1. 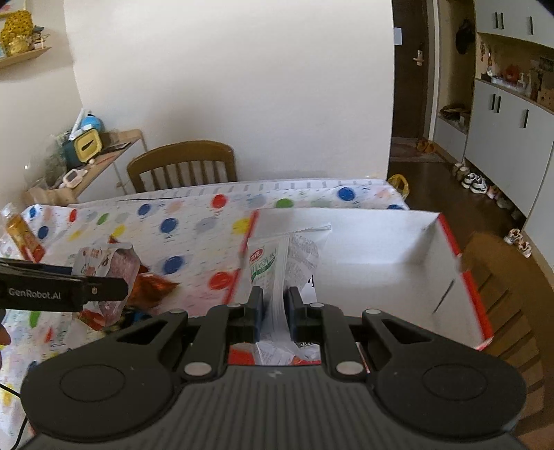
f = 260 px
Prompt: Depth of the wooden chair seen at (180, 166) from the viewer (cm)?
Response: 96.1

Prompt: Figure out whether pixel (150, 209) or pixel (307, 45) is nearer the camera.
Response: pixel (150, 209)

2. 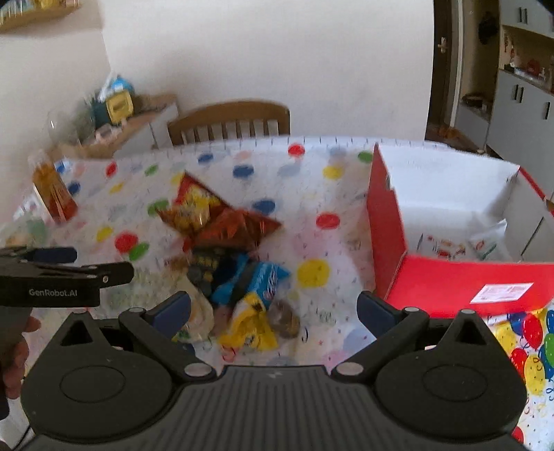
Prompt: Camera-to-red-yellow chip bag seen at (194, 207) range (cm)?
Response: 34.1

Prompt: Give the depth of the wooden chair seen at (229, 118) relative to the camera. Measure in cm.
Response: 85.1

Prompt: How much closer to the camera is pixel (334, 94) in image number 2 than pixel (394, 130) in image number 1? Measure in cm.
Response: 150.5

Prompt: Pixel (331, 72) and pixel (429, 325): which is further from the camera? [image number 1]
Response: pixel (331, 72)

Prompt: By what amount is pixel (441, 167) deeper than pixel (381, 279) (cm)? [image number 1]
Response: 177.1

